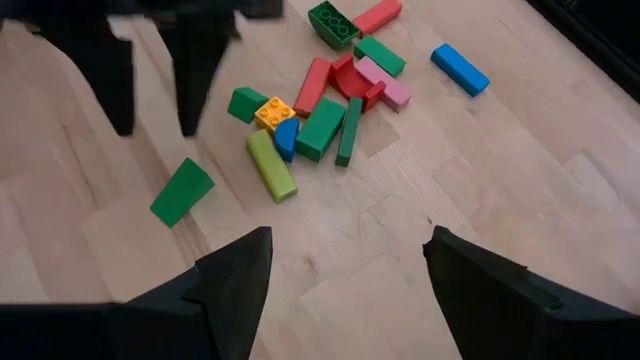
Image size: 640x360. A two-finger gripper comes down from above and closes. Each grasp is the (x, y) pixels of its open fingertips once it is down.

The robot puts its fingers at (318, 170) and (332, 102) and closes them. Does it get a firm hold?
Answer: Yes

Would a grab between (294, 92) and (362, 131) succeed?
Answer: Yes

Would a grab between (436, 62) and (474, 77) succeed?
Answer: No

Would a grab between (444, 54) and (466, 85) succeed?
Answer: No

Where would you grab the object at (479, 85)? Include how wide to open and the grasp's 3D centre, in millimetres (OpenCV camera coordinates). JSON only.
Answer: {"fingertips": [[440, 81], [474, 62]], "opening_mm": 59, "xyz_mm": [171, -139, 406]}

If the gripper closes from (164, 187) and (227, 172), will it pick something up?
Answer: No

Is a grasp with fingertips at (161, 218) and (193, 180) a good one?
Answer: No

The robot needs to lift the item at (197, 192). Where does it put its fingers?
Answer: [[164, 177], [202, 209]]

